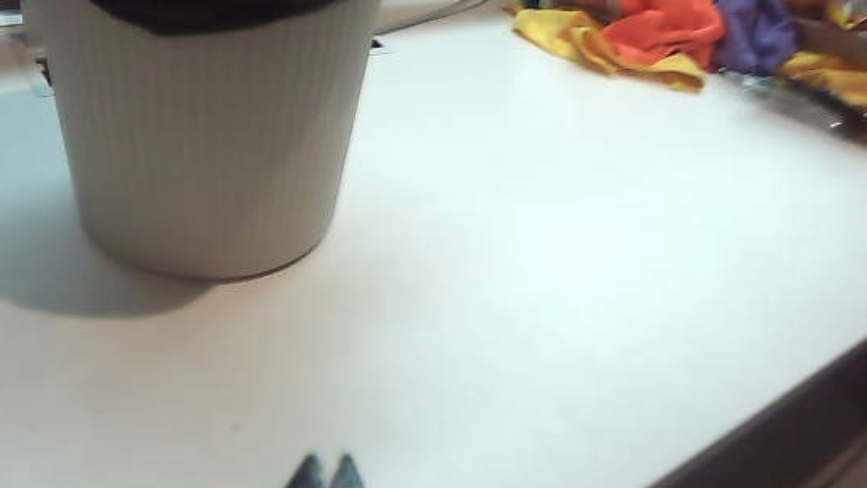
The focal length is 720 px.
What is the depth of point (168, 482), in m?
0.37
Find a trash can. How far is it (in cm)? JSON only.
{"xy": [207, 78], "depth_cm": 39.4}
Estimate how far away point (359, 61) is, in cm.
45.1
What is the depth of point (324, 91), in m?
0.43
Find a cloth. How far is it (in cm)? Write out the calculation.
Position in the image: (761, 35)
Edge pixels: (725, 28), (796, 28)
Apparent span = 796 - 725 = 71 px
True span: about 9.7 cm
Depth = focal length * true span / apparent span = 720 * 9.7 / 71 = 98.4 cm
